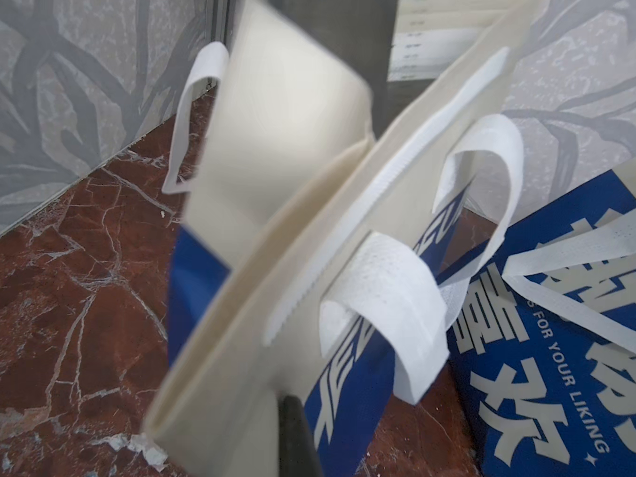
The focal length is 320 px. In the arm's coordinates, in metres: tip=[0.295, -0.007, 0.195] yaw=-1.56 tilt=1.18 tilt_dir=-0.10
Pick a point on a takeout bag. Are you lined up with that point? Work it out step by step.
Takeout bag: pixel (600, 410)
Where the gripper would land if lowered vertically: (215, 475)
Gap right in the picture ≈ 0.241 m
Gap up in the picture ≈ 0.028 m
Picture right, in the arm's axes = (cos(yaw), sin(yaw)) = (cos(-1.56), sin(-1.56)) = (0.011, -1.000)
Picture up, in the arm's axes = (-sin(yaw), cos(yaw)) = (1.000, 0.011)
Move = gap right × picture right + gap up × picture up = 0.241 × (0.011, -1.000) + 0.028 × (1.000, 0.011) = (0.031, -0.241) m
Goal = tip + move = (0.295, -0.007) + (0.031, -0.241) = (0.326, -0.248) m
Length of the move = √(0.031² + (-0.241)²) = 0.243 m
Lined up (within 0.02 m)? 0.243 ≥ 0.02, so no
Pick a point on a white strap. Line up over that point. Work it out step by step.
White strap: pixel (634, 226)
Where the gripper would land if lowered vertically: (215, 475)
Gap right in the picture ≈ 0.243 m
Gap up in the picture ≈ 0.116 m
Picture right, in the arm's axes = (cos(yaw), sin(yaw)) = (cos(-1.56), sin(-1.56)) = (0.011, -1.000)
Picture up, in the arm's axes = (-sin(yaw), cos(yaw)) = (1.000, 0.011)
Move = gap right × picture right + gap up × picture up = 0.243 × (0.011, -1.000) + 0.116 × (1.000, 0.011) = (0.119, -0.242) m
Goal = tip + move = (0.295, -0.007) + (0.119, -0.242) = (0.414, -0.249) m
Length of the move = √(0.119² + (-0.242)²) = 0.270 m
Lined up before the move (within 0.02 m)? 0.270 ≥ 0.02, so no
